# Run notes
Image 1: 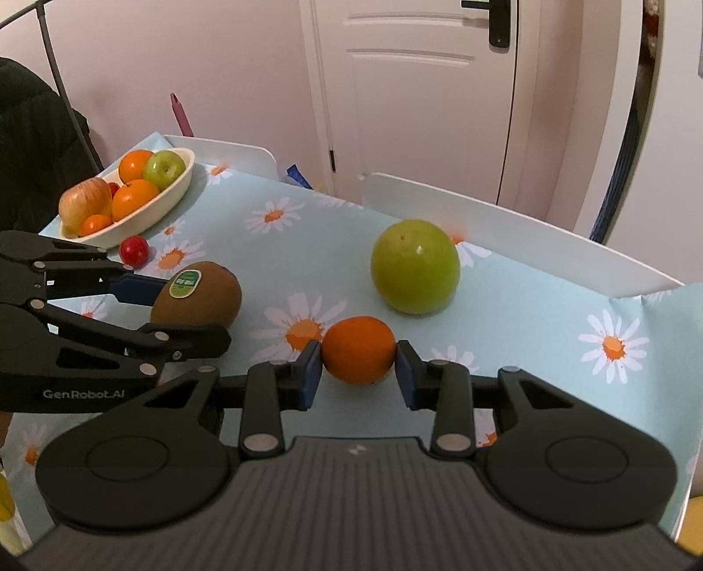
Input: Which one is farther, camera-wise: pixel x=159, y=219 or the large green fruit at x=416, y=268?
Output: pixel x=159, y=219
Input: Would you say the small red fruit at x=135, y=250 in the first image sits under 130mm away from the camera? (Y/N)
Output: N.
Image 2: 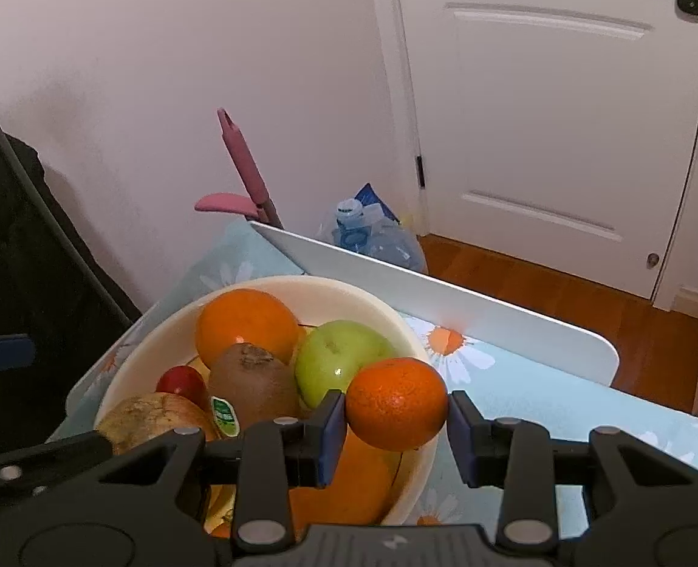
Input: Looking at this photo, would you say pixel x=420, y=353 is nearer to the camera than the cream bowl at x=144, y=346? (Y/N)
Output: Y.
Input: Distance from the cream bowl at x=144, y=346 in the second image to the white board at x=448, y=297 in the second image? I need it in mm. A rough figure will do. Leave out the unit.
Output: 194
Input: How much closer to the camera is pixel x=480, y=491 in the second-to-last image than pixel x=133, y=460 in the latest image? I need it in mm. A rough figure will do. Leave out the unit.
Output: 35
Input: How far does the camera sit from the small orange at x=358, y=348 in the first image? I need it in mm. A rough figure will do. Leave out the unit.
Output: 129
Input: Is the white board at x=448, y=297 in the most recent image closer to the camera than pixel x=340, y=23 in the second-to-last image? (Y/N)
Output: Y.
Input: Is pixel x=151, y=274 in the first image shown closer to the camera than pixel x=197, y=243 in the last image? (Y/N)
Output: Y.
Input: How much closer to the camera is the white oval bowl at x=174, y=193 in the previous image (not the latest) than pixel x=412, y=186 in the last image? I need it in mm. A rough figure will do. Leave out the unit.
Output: 1101
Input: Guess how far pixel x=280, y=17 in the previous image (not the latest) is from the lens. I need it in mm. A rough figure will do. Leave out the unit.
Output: 927
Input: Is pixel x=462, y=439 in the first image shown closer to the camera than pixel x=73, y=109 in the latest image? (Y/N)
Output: Y.
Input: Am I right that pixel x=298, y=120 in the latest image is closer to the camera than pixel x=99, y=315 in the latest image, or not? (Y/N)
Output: N.
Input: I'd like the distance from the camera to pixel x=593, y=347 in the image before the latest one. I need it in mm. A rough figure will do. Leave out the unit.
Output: 161
